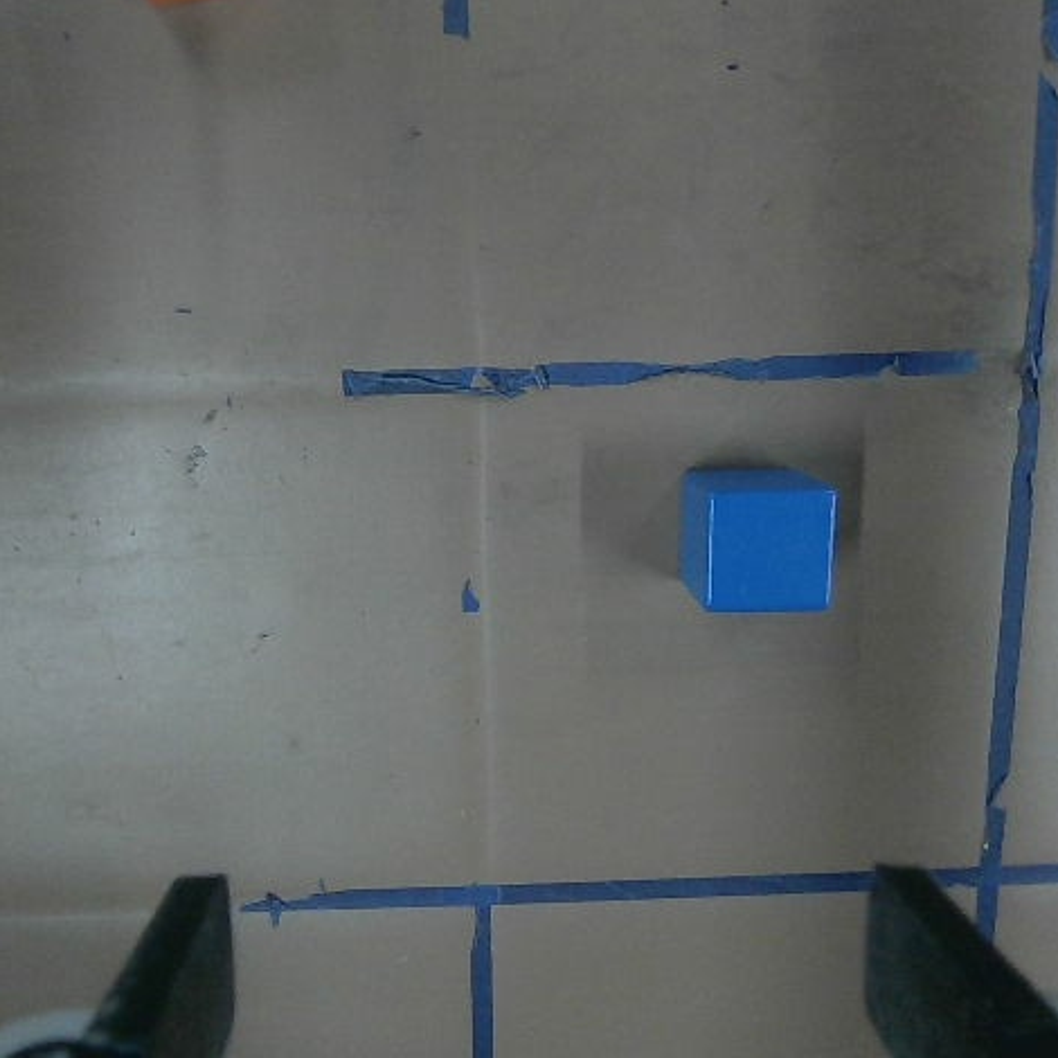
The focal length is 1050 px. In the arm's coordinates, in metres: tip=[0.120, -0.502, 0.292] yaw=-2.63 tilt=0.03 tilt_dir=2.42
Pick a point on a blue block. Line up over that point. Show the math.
Blue block: at (759, 527)
Going straight down, the gripper lands at: (488, 556)
Error right in the picture ≈ 0.103 m
Error up in the picture ≈ 0.018 m
Picture right, in the arm's axes = (cos(yaw), sin(yaw)) = (cos(-2.63), sin(-2.63)) = (-0.872, -0.490)
Picture up, in the arm's axes = (-sin(yaw), cos(yaw)) = (0.490, -0.872)
Move = error right × picture right + error up × picture up = 0.103 × (-0.872, -0.490) + 0.018 × (0.490, -0.872) = (-0.081, -0.066) m
Target = tip + move = (0.120, -0.502) + (-0.081, -0.066) = (0.039, -0.568) m
Distance to move = √((-0.081)² + (-0.066)²) = 0.104 m
Already lined up (within 0.02 m)? 0.104 ≥ 0.02, so no
